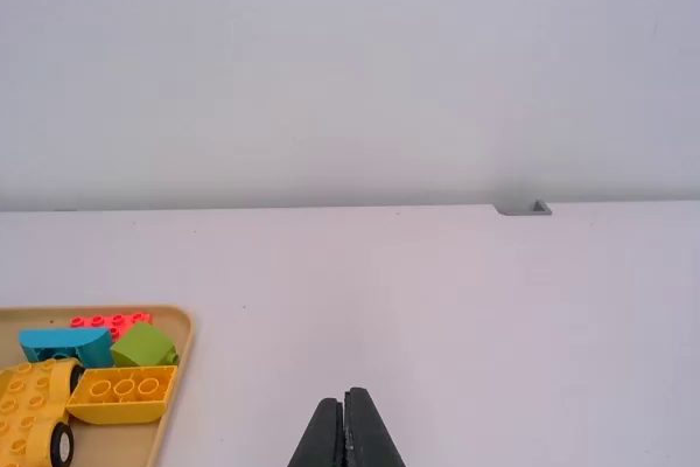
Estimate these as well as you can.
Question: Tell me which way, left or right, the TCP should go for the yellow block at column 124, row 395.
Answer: Left, that's it.

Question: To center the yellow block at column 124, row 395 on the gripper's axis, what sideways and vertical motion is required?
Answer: It's 0.139 m left and 0.141 m down.

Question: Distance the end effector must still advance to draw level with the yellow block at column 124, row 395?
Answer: Around 0.154 m forward.

